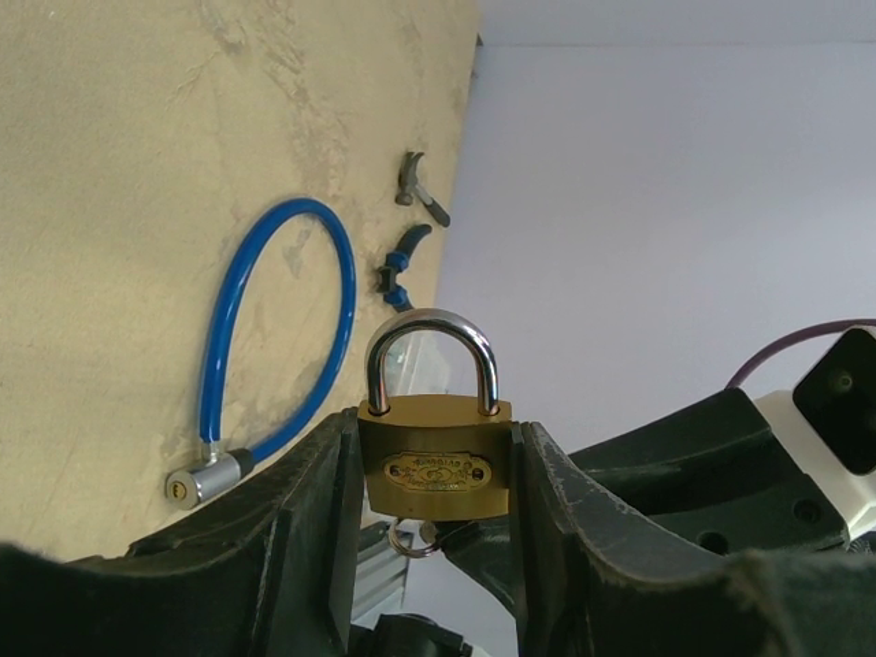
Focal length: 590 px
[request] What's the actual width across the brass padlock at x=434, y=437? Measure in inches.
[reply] I'd say 1.4 inches.
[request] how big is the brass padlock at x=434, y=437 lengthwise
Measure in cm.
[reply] About 5.0 centimetres.
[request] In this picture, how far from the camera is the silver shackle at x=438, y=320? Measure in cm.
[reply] About 12.8 centimetres.
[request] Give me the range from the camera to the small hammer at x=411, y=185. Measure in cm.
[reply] Close to 64.4 centimetres.
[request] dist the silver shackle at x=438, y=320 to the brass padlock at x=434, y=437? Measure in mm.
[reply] They're about 26 millimetres apart.
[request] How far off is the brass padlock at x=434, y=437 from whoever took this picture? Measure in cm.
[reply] The depth is 13.2 centimetres.
